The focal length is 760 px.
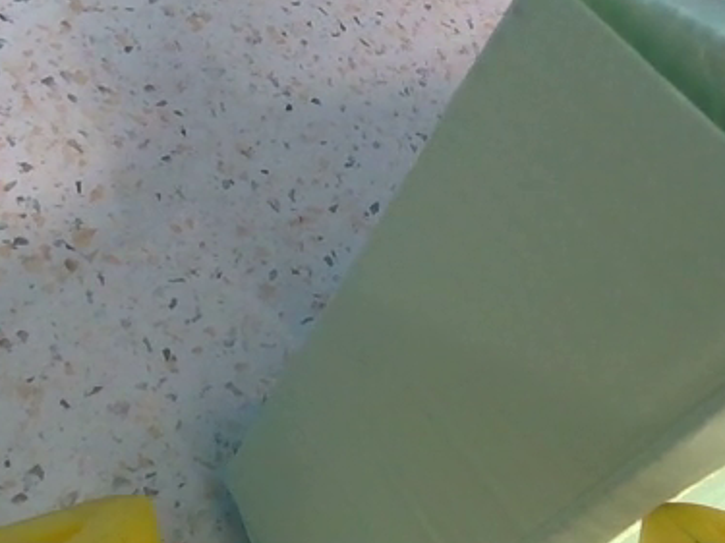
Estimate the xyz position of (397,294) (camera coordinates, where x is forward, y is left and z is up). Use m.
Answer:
(0.094, -0.004, -0.003)

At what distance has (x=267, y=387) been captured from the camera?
0.502ft

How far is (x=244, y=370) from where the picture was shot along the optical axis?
0.152 m

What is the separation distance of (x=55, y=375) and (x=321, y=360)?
5.5cm

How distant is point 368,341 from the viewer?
0.099 meters

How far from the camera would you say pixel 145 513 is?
0.091 metres

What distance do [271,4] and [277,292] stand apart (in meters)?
0.081

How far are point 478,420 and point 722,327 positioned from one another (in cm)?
3.1

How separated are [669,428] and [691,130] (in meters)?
0.027

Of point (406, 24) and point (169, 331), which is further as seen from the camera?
point (406, 24)

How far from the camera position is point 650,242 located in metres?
0.066

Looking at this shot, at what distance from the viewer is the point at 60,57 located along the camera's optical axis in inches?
6.30

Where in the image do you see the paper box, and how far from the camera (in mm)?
[602,283], 71 mm

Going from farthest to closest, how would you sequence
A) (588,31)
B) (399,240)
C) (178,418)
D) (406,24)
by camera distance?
(406,24)
(178,418)
(399,240)
(588,31)

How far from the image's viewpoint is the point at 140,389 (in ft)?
0.461

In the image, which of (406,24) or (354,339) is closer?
(354,339)

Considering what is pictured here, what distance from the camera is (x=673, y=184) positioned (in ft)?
0.210

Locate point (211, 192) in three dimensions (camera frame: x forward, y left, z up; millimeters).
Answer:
(165, 33, 17)
